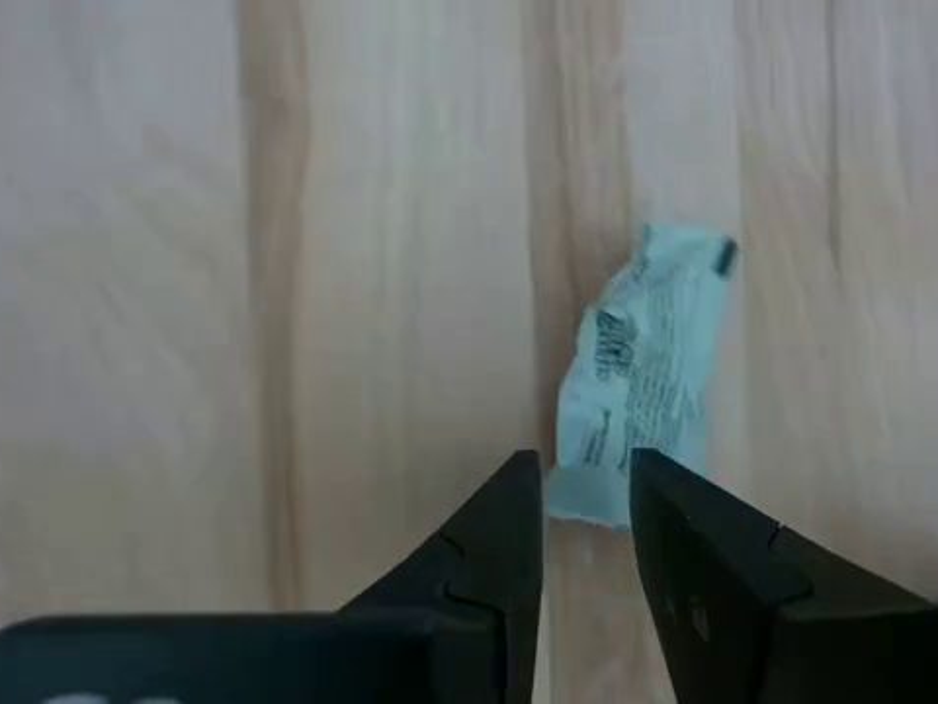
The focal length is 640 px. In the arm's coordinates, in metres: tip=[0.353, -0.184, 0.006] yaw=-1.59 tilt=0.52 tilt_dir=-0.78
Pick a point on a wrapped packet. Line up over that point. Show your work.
Wrapped packet: pixel (645, 372)
Spot straight below the gripper: (578, 468)
Offset right in the image ≈ 0.013 m
Offset up in the image ≈ 0.017 m
Image right, in the arm's axes = (cos(yaw), sin(yaw)) = (cos(-1.59), sin(-1.59)) = (-0.019, -1.000)
Image up, in the arm's axes = (-sin(yaw), cos(yaw)) = (1.000, -0.019)
Move = offset right × image right + offset up × image up = 0.013 × (-0.019, -1.000) + 0.017 × (1.000, -0.019) = (0.017, -0.013) m
Goal = tip + move = (0.353, -0.184) + (0.017, -0.013) = (0.370, -0.197) m
Distance to move = √(0.017² + (-0.013)²) = 0.021 m
Already lined up (within 0.02 m)? 0.021 ≥ 0.02, so no
